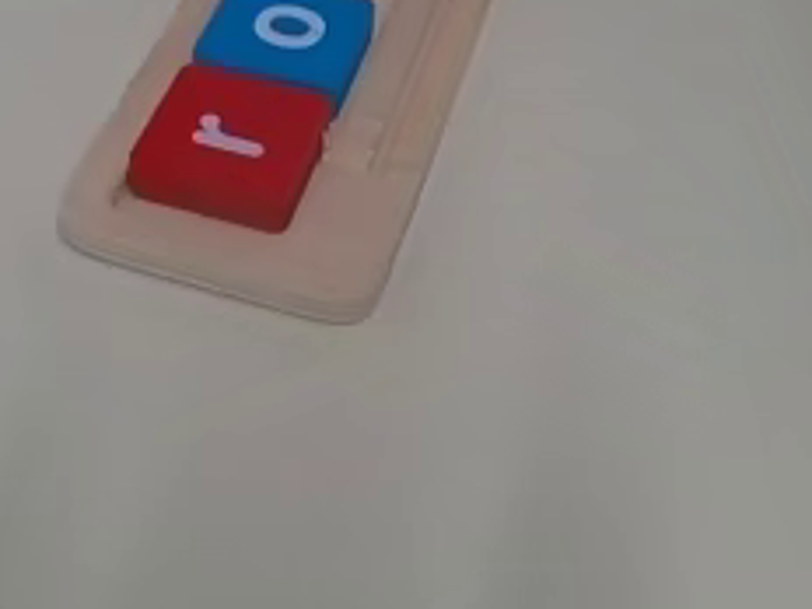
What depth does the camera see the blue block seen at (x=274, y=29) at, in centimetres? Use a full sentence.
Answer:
Relative to the camera, the blue block seen at (x=274, y=29) sits at a depth of 24.6 centimetres.
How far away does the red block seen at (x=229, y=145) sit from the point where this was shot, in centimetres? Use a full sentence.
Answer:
The z-distance from the camera to the red block seen at (x=229, y=145) is 22.4 centimetres.
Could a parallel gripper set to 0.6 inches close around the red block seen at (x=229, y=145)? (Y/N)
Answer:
N
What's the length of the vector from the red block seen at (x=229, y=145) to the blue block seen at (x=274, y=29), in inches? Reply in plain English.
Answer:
Straight-line distance, the red block seen at (x=229, y=145) to the blue block seen at (x=274, y=29): 1.2 inches.
